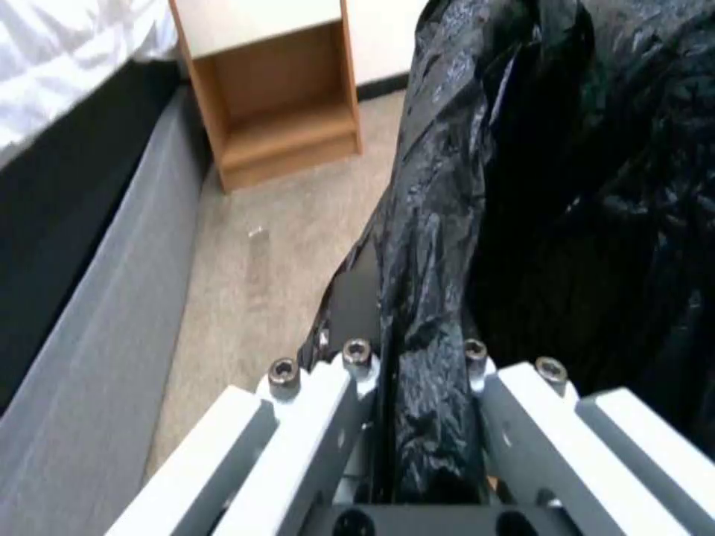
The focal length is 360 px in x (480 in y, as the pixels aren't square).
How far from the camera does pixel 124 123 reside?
0.72 metres

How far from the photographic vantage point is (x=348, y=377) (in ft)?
0.30

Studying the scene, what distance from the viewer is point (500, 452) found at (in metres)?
0.09

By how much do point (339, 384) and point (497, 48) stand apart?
0.369 feet

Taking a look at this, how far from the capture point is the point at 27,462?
0.34 metres

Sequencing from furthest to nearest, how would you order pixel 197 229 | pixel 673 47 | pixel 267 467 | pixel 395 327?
pixel 197 229
pixel 673 47
pixel 395 327
pixel 267 467

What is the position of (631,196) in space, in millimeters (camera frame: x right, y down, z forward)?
(132, -25, 173)

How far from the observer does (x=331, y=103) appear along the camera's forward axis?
1.16 m

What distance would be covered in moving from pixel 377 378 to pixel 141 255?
625 millimetres

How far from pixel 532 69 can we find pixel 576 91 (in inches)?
1.13

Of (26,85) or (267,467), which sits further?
(26,85)

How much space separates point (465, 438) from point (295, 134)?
1.04m

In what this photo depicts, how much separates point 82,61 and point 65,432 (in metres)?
0.36

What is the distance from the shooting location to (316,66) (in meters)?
1.22

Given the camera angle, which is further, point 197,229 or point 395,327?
point 197,229

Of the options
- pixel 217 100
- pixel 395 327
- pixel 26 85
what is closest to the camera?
pixel 395 327

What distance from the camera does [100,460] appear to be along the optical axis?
17.06 inches

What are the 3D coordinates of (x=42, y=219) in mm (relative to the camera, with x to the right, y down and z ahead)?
(-393, -45, 458)

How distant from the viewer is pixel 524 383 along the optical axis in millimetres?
84

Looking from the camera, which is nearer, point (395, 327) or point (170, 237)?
point (395, 327)

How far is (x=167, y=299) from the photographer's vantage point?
672 mm

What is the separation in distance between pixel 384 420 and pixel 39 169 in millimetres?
569

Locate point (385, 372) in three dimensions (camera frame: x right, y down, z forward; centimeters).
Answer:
(0.8, 2.1, 9.8)
